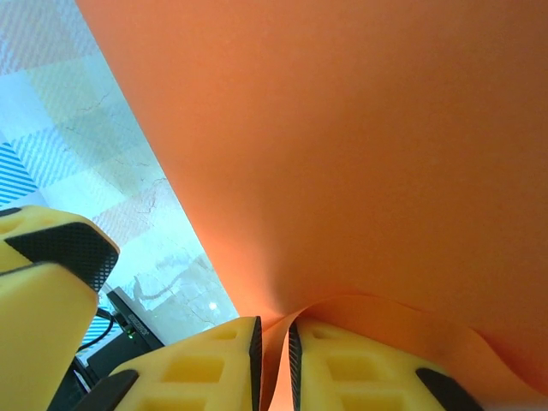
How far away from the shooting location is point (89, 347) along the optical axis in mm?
398

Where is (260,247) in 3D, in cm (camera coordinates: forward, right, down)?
(8.8, -0.2, 1.1)

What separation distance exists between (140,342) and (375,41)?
1.399 feet

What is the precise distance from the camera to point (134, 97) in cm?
9.8

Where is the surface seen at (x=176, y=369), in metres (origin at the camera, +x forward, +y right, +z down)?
(0.069, -0.019, 0.034)

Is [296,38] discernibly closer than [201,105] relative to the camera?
Yes

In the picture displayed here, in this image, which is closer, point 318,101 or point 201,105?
point 318,101

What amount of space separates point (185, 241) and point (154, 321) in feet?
0.71

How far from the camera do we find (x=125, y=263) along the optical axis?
0.860 feet

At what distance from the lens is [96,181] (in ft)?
0.63

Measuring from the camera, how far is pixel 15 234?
88 millimetres

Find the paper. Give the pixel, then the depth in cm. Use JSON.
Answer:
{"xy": [360, 128], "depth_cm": 4.8}

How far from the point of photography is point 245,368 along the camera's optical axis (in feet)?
0.21

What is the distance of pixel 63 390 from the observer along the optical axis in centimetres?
34.1

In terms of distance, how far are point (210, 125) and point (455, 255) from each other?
55 mm

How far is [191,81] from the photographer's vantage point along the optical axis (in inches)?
2.88

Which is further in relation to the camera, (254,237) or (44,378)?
(254,237)

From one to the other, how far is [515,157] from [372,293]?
0.04 m
